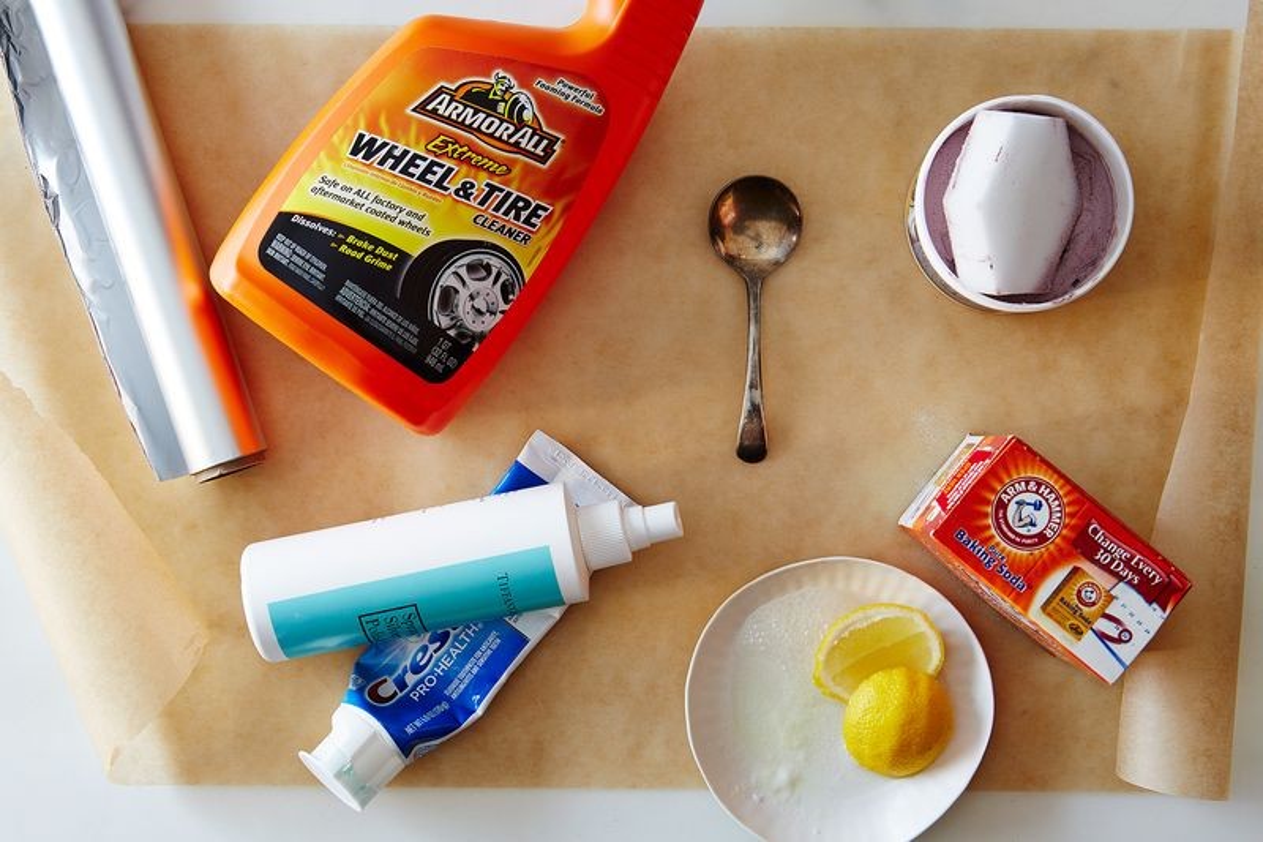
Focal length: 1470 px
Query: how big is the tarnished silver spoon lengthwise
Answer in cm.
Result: 14.6
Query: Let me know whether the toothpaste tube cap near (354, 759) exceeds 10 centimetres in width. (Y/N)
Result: N
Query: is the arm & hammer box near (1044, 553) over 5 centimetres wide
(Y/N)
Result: Y
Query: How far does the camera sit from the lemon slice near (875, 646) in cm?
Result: 73.4
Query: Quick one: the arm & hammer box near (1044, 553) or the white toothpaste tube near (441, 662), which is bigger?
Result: white toothpaste tube
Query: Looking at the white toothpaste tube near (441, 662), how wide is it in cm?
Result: 5.9
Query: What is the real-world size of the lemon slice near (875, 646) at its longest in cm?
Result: 6.6
